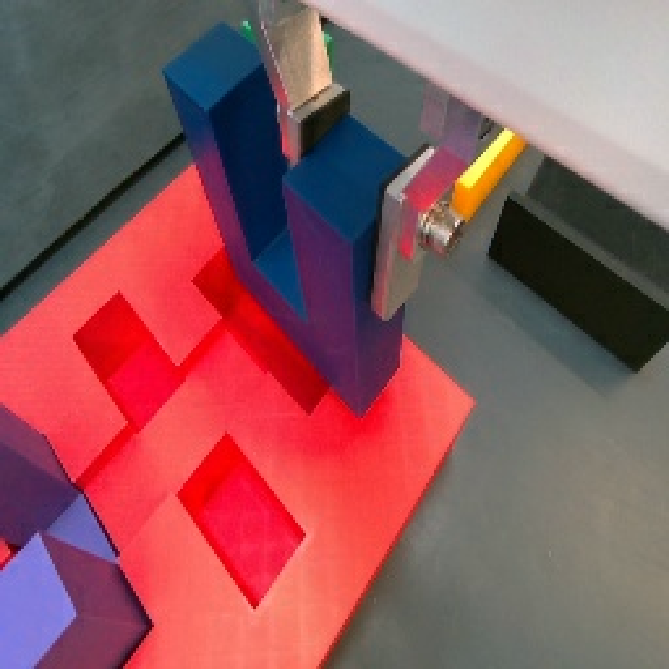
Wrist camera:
For the log: distance between the spot at (330,226) and the spot at (560,578) in millimeters?

215 mm

Measure how far the spot at (539,422) and the spot at (293,288) are from each other. In millimeters, please.

182 mm

Is the spot at (74,607) out past 68 mm from the camera? Return a boolean.

true

